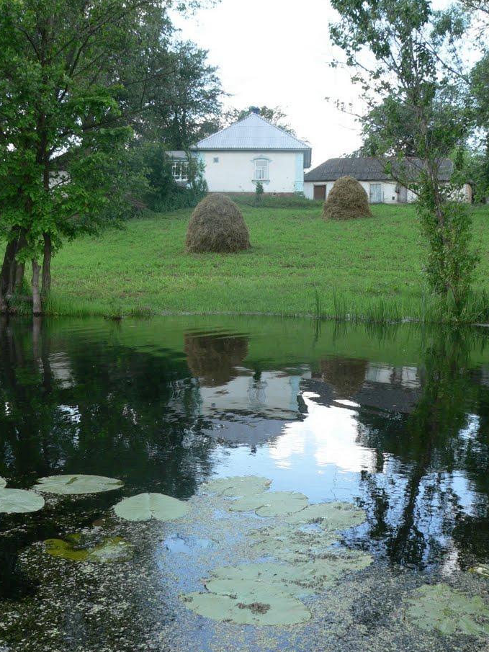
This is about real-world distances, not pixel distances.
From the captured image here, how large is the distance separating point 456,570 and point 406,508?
0.95m

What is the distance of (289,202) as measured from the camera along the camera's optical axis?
46366mm

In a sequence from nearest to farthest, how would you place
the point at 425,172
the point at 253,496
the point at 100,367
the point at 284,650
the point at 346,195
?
the point at 284,650
the point at 253,496
the point at 100,367
the point at 425,172
the point at 346,195

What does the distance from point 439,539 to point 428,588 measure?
0.66 m

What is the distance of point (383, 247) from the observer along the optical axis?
28.4 m

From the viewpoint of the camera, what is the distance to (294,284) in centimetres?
2029

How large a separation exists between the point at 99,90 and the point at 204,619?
14.4m

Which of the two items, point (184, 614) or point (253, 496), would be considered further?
point (253, 496)

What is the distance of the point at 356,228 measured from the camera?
3367cm

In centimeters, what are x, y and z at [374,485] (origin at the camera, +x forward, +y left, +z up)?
(511, -91, -112)

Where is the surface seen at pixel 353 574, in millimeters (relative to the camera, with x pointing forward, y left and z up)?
(3660, -545, -1246)

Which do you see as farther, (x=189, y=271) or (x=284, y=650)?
(x=189, y=271)

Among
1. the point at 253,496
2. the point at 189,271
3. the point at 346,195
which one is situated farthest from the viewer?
the point at 346,195

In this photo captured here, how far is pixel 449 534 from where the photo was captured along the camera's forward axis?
421cm

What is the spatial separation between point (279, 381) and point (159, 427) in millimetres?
2542

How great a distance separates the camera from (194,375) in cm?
933

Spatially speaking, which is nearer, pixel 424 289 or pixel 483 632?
pixel 483 632

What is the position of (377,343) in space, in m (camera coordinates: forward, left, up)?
(12.59, -2.30, -0.30)

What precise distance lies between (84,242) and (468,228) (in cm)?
2174

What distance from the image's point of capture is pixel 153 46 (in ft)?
64.8

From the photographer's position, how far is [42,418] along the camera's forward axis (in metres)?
7.03

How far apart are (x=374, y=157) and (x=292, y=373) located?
295 inches

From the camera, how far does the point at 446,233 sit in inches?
588
